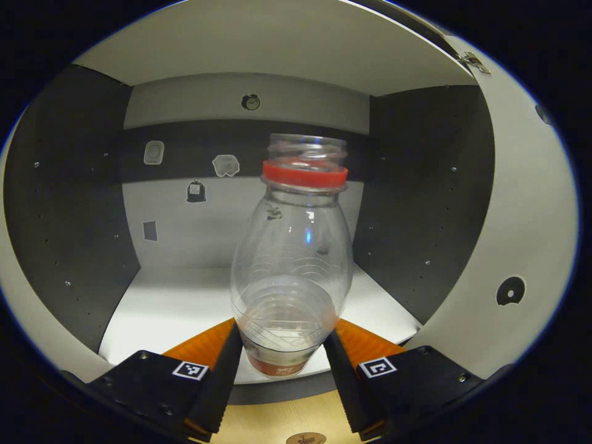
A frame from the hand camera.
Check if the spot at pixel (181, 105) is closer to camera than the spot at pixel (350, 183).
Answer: Yes
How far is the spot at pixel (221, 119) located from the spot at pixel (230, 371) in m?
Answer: 0.367 metres
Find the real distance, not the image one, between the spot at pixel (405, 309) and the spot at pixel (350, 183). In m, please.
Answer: 0.306 metres
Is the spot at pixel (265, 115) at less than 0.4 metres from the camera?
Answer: Yes
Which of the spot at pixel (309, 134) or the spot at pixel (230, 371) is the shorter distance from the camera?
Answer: The spot at pixel (230, 371)
